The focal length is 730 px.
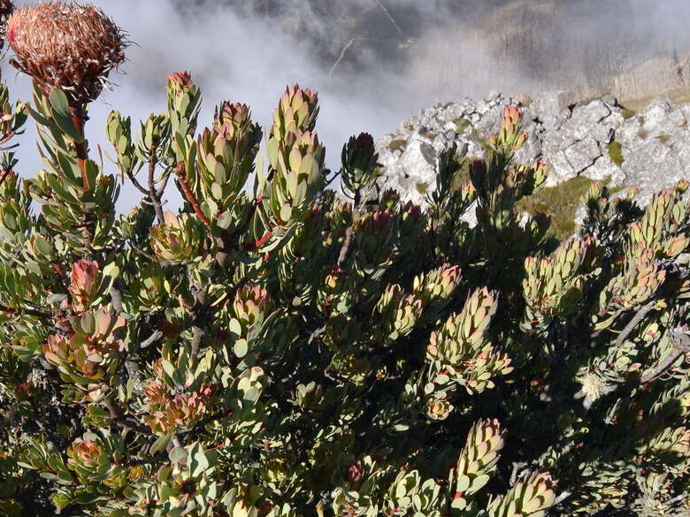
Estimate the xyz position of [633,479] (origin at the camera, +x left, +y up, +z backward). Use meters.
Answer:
(-2.18, -1.74, -6.15)

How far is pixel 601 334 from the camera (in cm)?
595

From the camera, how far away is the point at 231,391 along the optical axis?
285cm

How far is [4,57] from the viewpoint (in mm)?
3323

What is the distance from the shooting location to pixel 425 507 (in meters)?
3.43

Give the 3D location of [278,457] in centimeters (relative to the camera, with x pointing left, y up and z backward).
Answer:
(37, -102, -373)

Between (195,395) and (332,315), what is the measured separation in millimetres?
1521

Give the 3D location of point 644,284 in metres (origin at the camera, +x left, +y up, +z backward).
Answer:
(-1.91, -0.17, -5.21)

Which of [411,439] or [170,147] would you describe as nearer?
[170,147]

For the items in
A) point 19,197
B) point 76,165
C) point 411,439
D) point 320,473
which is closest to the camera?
point 76,165

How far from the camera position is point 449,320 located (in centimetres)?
407

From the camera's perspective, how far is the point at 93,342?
98.6 inches

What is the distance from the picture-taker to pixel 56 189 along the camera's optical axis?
2.60m

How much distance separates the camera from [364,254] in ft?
12.7

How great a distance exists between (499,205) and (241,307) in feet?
10.2

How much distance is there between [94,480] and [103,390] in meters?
0.42

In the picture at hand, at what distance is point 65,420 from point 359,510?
6.22 feet

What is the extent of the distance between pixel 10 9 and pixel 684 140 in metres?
47.4

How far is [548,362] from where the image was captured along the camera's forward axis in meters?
5.55

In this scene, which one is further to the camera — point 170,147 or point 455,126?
point 455,126

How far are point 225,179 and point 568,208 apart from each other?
4767cm

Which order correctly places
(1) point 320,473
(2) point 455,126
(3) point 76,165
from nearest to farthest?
(3) point 76,165, (1) point 320,473, (2) point 455,126

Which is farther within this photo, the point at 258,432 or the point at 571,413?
the point at 571,413
